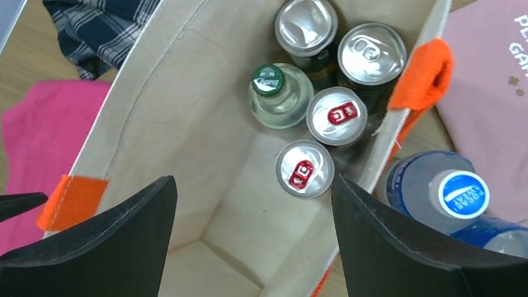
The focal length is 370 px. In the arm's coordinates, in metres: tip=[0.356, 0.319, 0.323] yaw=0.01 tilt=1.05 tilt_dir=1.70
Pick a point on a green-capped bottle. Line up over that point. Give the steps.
Green-capped bottle: at (281, 91)
Spot straight below the gripper: (301, 189)
Error right in the image ~ -0.011 m
Error up in the image ~ 0.079 m
Image right, in the arm's axes = (cos(yaw), sin(yaw)) = (cos(0.01), sin(0.01)) = (1.000, 0.010)
Image up, in the arm's axes = (-sin(yaw), cos(yaw)) = (-0.010, 1.000)
Move = error right * image right + error up * image up = -0.011 * (1.000, 0.010) + 0.079 * (-0.010, 1.000) = (-0.012, 0.079) m
Target = tip + move = (0.356, 0.319) + (-0.012, 0.079) = (0.344, 0.398) m
Distance to move = sqrt((-0.012)**2 + 0.079**2) = 0.080 m
Lined up before the move (within 0.02 m)? 0.080 >= 0.02, so no
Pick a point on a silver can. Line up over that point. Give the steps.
Silver can: at (304, 168)
Spot straight below the gripper: (301, 189)
Error right in the image ~ 0.003 m
Error up in the image ~ 0.018 m
Image right, in the arm's axes = (cos(yaw), sin(yaw)) = (cos(0.01), sin(0.01)) = (1.000, 0.010)
Image up, in the arm's axes = (-sin(yaw), cos(yaw)) = (-0.010, 1.000)
Move = error right * image right + error up * image up = 0.003 * (1.000, 0.010) + 0.018 * (-0.010, 1.000) = (0.003, 0.018) m
Target = tip + move = (0.356, 0.319) + (0.003, 0.018) = (0.359, 0.337) m
Distance to move = sqrt(0.003**2 + 0.018**2) = 0.018 m
Lined up before the move (within 0.02 m)? 0.018 < 0.02, so yes
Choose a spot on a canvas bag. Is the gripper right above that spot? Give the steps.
Canvas bag: at (252, 249)
Spot straight below the gripper: (301, 189)
Error right in the image ~ -0.079 m
Error up in the image ~ -0.070 m
Image right, in the arm's axes = (cos(yaw), sin(yaw)) = (cos(0.01), sin(0.01)) = (1.000, 0.010)
Image up, in the arm's axes = (-sin(yaw), cos(yaw)) = (-0.010, 1.000)
Move = error right * image right + error up * image up = -0.079 * (1.000, 0.010) + (-0.070) * (-0.010, 1.000) = (-0.078, -0.071) m
Target = tip + move = (0.356, 0.319) + (-0.078, -0.071) = (0.278, 0.248) m
Distance to move = sqrt((-0.078)**2 + (-0.071)**2) = 0.105 m
Lined up (within 0.02 m)? 0.105 >= 0.02, so no
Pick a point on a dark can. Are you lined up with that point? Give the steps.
Dark can: at (306, 24)
Spot straight below the gripper: (301, 189)
Error right in the image ~ 0.011 m
Error up in the image ~ 0.139 m
Image right, in the arm's axes = (cos(yaw), sin(yaw)) = (cos(0.01), sin(0.01)) = (1.000, 0.010)
Image up, in the arm's axes = (-sin(yaw), cos(yaw)) = (-0.010, 1.000)
Move = error right * image right + error up * image up = 0.011 * (1.000, 0.010) + 0.139 * (-0.010, 1.000) = (0.010, 0.139) m
Target = tip + move = (0.356, 0.319) + (0.010, 0.139) = (0.366, 0.458) m
Distance to move = sqrt(0.010**2 + 0.139**2) = 0.139 m
Lined up (within 0.02 m)? 0.139 >= 0.02, so no
